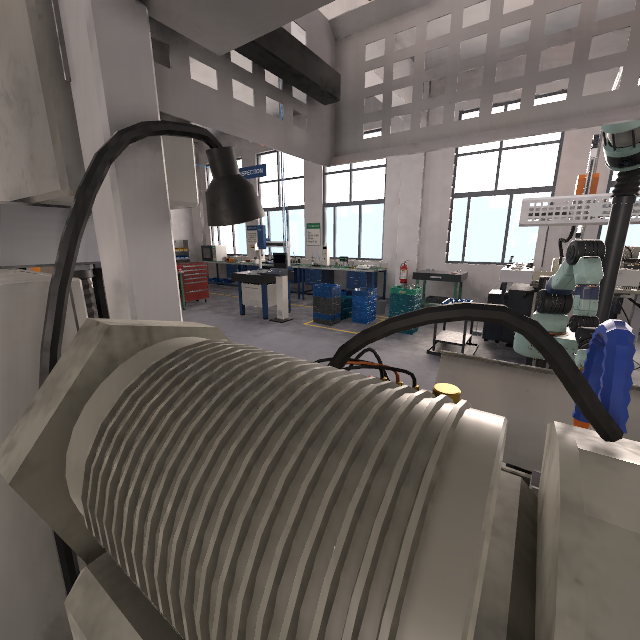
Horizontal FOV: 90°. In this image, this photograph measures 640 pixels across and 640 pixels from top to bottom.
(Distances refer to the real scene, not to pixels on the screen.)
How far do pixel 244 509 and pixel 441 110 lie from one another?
301.96 inches

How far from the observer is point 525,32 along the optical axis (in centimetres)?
479.6

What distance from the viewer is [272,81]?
20.516 feet

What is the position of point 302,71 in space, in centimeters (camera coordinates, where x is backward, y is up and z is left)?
(-66.5, 51.9, 3.7)

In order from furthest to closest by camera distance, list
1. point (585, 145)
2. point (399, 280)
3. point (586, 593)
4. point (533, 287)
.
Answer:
point (399, 280)
point (585, 145)
point (533, 287)
point (586, 593)

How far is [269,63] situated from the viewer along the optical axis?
622 millimetres

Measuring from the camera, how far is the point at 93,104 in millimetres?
402

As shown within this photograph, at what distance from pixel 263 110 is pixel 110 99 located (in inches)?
14.70

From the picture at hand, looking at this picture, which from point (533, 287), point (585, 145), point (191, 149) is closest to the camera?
point (191, 149)

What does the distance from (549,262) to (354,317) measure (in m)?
3.605

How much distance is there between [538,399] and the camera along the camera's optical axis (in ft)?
2.590

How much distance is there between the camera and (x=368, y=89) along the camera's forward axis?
848 mm

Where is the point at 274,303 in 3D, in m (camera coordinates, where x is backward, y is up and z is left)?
(-6.299, 0.326, 0.899)

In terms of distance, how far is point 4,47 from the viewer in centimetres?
46.9

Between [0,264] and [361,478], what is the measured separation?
27.37 inches

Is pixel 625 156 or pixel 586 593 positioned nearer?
pixel 586 593

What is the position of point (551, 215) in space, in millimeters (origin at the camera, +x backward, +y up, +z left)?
(-4006, 1313, -2909)

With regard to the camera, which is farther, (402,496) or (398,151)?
(398,151)

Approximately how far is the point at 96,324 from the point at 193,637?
0.863 feet

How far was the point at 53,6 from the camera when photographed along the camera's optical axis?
0.397 meters

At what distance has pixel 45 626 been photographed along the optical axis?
16.85 inches

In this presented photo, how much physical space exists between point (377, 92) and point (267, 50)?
0.369 m

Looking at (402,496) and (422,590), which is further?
(402,496)
